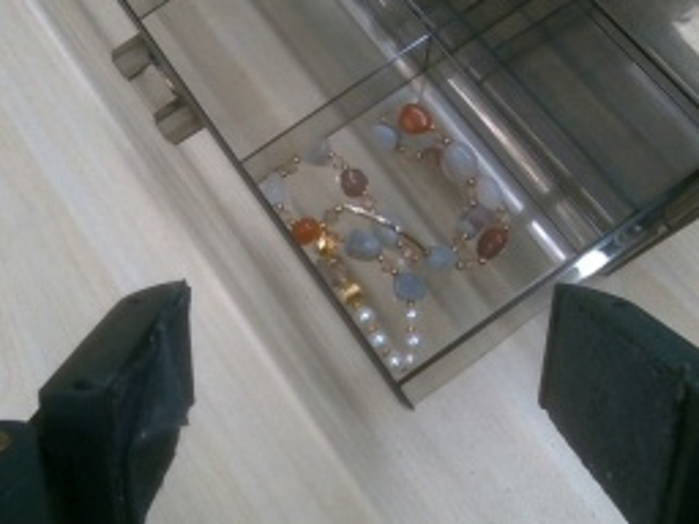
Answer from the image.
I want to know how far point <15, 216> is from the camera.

Approximately 19.7 cm

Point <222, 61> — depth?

Approximately 22.2 cm

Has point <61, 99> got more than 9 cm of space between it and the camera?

Yes

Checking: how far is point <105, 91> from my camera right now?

Approximately 21.5 cm

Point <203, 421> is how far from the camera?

Approximately 18.1 cm

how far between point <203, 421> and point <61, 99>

Approximately 12.9 cm

